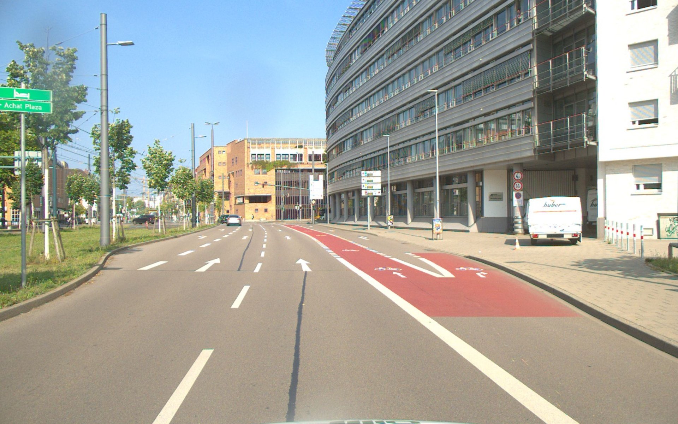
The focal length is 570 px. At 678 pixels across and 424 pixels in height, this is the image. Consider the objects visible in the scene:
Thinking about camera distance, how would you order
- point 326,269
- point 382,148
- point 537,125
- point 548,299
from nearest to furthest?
point 548,299, point 326,269, point 537,125, point 382,148

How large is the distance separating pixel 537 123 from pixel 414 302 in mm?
25735

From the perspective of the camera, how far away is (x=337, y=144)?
78486 mm

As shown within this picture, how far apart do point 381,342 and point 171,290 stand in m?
5.93

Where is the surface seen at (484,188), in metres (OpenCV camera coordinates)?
(10.21, -1.37, 41.49)

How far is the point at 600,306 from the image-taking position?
923cm

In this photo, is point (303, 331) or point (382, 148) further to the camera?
point (382, 148)

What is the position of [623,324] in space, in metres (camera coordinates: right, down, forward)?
(3.95, 1.57, 8.08)

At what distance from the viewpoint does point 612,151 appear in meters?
29.2

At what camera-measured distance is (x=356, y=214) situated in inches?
2781

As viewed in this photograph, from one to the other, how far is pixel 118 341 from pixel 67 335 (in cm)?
82

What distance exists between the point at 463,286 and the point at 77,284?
8.17 m

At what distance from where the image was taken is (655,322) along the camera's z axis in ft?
25.4

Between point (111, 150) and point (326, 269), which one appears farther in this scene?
point (111, 150)

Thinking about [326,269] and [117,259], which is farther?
[117,259]

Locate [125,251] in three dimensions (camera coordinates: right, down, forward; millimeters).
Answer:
(-8991, 1681, 23381)

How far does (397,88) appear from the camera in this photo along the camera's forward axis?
54.9 m

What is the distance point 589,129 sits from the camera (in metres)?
31.0

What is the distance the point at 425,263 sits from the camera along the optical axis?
18.8 metres

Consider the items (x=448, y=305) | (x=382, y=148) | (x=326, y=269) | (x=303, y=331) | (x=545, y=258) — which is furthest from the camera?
(x=382, y=148)

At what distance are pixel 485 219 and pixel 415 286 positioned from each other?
3020cm

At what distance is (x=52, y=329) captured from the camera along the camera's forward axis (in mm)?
7614

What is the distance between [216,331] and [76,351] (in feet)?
5.71
